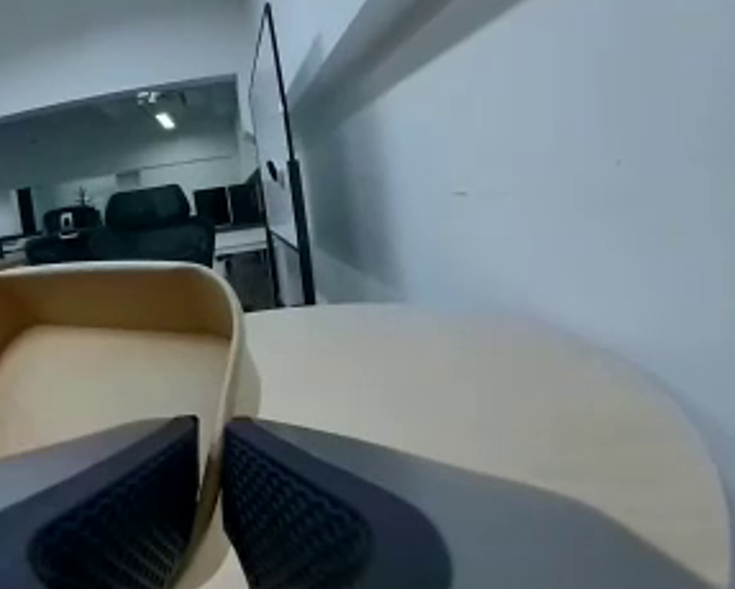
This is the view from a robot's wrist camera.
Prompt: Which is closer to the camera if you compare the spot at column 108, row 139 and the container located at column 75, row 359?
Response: The container located at column 75, row 359

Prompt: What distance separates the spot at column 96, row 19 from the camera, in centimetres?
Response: 210.0 cm

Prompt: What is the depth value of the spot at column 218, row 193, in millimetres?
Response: 4034 mm

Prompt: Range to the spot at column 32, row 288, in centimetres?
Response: 12.7 cm

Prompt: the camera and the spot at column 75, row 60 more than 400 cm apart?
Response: No

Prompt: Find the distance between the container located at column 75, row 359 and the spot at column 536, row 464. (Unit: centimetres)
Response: 43.7 cm

